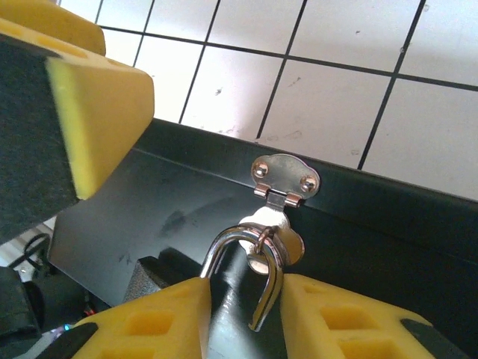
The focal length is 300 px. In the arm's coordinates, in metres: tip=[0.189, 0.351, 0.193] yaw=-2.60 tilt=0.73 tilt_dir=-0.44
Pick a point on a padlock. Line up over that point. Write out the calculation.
Padlock: at (246, 250)
Going straight down, the gripper lands at: (256, 286)
Error right in the picture ≈ -0.002 m
Error up in the picture ≈ 0.012 m
Picture right, in the arm's axes = (cos(yaw), sin(yaw)) = (cos(-2.60), sin(-2.60)) = (-0.857, -0.516)
Picture up, in the arm's axes = (-sin(yaw), cos(yaw)) = (0.516, -0.857)
Move = error right × picture right + error up × picture up = -0.002 × (-0.857, -0.516) + 0.012 × (0.516, -0.857) = (0.008, -0.009) m
New position = tip + move = (0.189, 0.351) + (0.008, -0.009) = (0.197, 0.342) m
Length of the move = √(0.008² + (-0.009)²) = 0.012 m
Already lined up (within 0.02 m)? 0.012 < 0.02, so yes
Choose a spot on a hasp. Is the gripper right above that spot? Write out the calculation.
Hasp: at (285, 179)
Going straight down, the gripper lands at: (256, 286)
Error right in the picture ≈ 0.013 m
Error up in the picture ≈ 0.035 m
Picture right, in the arm's axes = (cos(yaw), sin(yaw)) = (cos(-2.60), sin(-2.60)) = (-0.857, -0.516)
Picture up, in the arm's axes = (-sin(yaw), cos(yaw)) = (0.516, -0.857)
Move = error right × picture right + error up × picture up = 0.013 × (-0.857, -0.516) + 0.035 × (0.516, -0.857) = (0.007, -0.037) m
New position = tip + move = (0.189, 0.351) + (0.007, -0.037) = (0.196, 0.314) m
Length of the move = √(0.007² + (-0.037)²) = 0.038 m
Lined up (within 0.02 m)? 0.038 ≥ 0.02, so no
